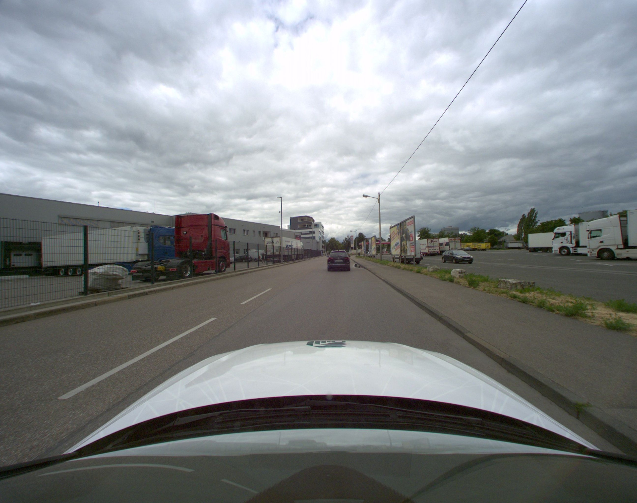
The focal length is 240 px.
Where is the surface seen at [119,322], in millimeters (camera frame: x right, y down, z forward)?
(-4491, 1575, 5269)

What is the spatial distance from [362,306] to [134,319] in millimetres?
5498

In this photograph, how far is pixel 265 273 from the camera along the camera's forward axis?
56.8ft

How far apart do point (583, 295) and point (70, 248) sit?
115ft

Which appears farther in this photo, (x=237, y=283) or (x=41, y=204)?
(x=41, y=204)

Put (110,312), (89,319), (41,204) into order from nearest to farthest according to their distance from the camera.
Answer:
1. (89,319)
2. (110,312)
3. (41,204)

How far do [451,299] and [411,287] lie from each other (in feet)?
8.07

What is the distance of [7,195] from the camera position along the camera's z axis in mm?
29430

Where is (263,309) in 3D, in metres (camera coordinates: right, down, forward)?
(-1.60, 1.58, 6.44)

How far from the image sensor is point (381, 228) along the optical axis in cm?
2889

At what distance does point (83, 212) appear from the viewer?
118 ft

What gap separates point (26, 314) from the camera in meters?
5.46

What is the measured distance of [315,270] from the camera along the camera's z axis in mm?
19580

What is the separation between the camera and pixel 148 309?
6.54 m

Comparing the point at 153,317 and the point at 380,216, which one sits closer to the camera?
the point at 153,317

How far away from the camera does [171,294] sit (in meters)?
8.84

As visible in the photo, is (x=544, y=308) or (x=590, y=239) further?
(x=590, y=239)

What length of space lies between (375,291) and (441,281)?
2872mm

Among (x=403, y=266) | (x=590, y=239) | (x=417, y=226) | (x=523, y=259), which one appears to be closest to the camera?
(x=417, y=226)

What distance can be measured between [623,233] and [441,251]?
32795 mm

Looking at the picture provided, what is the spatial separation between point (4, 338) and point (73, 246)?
25.2 meters

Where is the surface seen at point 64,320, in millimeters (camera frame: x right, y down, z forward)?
(-5888, 1590, 5427)

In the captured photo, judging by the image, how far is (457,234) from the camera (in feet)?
172
